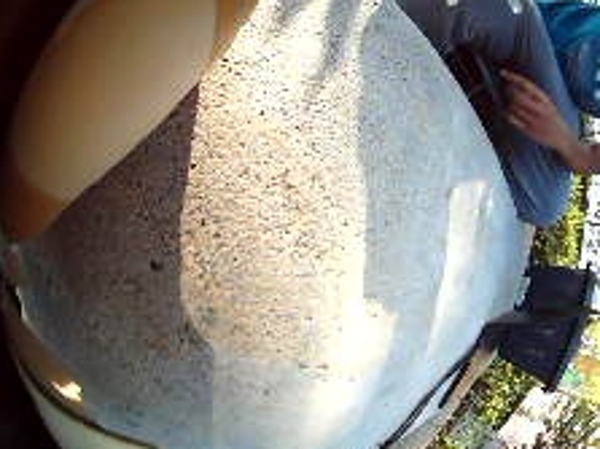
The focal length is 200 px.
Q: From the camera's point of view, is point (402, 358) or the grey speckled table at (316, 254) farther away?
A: Point (402, 358).
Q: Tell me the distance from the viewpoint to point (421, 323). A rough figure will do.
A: 17 cm.
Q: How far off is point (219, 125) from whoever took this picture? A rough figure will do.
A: 9 cm.
